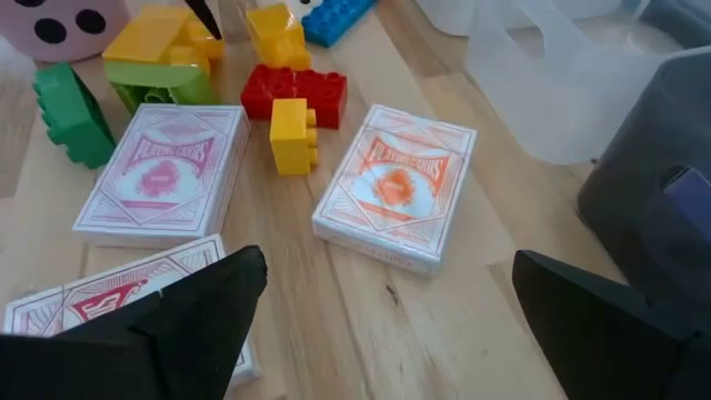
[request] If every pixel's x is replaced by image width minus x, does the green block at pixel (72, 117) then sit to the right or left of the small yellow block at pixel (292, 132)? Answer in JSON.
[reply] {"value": "right"}
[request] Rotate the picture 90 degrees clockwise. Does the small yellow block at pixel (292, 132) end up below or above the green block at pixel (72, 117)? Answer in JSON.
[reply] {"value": "below"}
